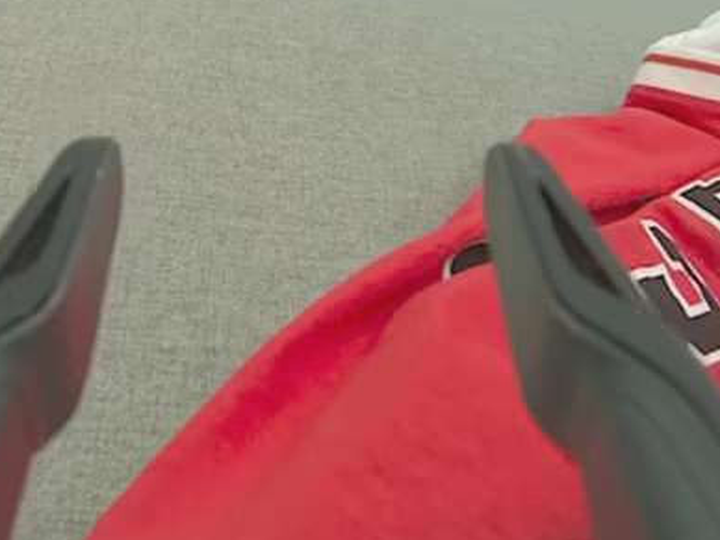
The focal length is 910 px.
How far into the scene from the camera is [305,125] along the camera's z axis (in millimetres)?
338

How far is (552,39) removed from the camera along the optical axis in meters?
0.443

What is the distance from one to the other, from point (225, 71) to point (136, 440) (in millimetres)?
179

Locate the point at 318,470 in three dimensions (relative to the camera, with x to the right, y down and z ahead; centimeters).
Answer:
(-0.8, 4.0, 19.2)

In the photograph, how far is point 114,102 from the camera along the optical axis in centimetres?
32.7

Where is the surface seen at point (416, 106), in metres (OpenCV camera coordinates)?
(0.024, -0.067, 0.365)

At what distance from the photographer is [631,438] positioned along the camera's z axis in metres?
0.075

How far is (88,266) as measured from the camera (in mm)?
89

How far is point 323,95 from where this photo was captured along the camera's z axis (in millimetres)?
358

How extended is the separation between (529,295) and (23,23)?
332 mm

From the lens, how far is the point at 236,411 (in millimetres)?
218

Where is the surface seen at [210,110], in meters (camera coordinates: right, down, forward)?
(-0.055, -0.061, 0.335)

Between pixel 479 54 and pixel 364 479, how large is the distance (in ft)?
0.886

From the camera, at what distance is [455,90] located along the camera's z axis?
1.249 ft

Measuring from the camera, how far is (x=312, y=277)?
0.278 m
